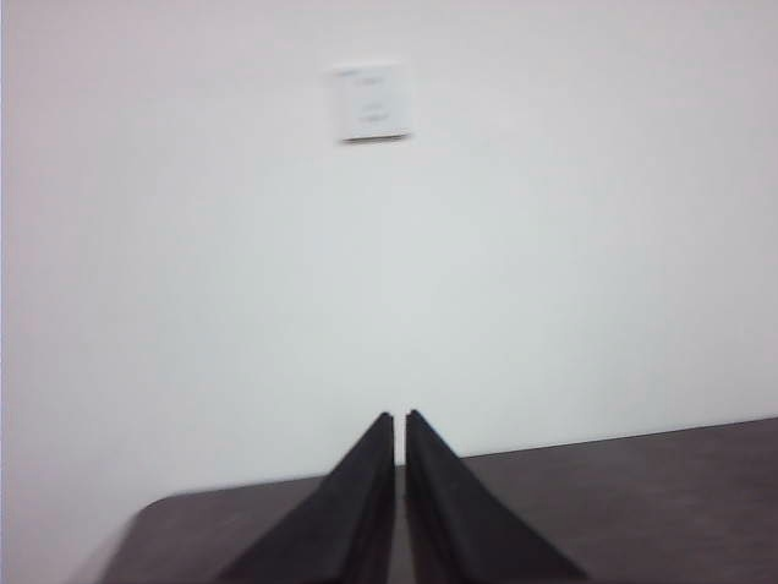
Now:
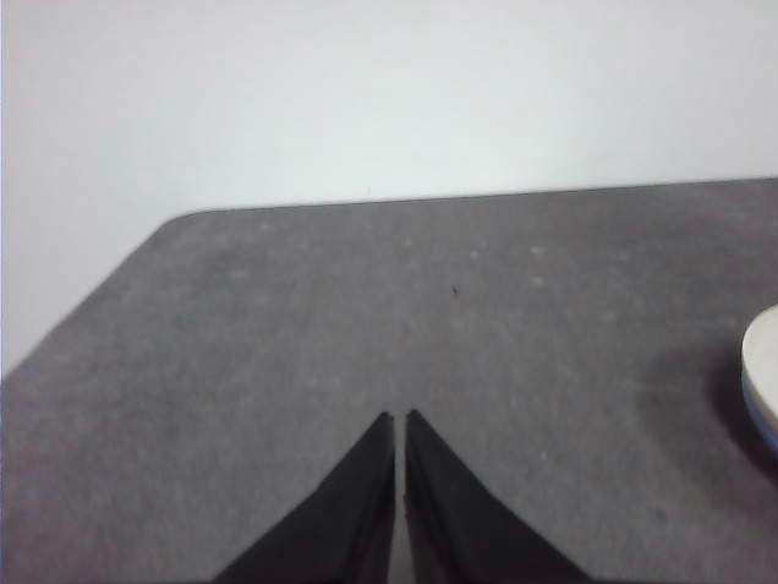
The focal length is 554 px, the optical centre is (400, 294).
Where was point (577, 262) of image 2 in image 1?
hidden
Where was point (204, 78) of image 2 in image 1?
[169, 389]
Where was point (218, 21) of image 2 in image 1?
[184, 343]
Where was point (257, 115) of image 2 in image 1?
[216, 416]
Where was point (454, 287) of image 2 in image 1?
out of view
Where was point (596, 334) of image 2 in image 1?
out of view
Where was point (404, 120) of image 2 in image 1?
[350, 409]
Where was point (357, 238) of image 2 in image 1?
hidden
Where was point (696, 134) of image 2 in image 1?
[600, 402]
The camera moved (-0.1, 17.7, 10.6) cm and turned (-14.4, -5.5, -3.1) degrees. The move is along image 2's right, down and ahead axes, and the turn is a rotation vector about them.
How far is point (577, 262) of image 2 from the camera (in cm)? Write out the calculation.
In image 1: hidden, so can't triangulate
Depth by eye ≈ 53.8 cm
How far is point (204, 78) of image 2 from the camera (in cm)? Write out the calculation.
In image 1: (169, 389)
Lens distortion: small
With the camera's turn undone = (169, 389) rotated by (14.4, 5.5, 3.1) degrees = (230, 237)
Disparity in y = 237 - 78 = 159 px
Pixels from centre = 237 - 294 = -57 px
Depth = (focal length * move down - pixels from centre * move ahead) / disparity = (554 * 17.7 - (-57) * 10.6) / 159 = (9805.8 - (-604.2)) / 159 = 10410 / 159 = 65.5 cm
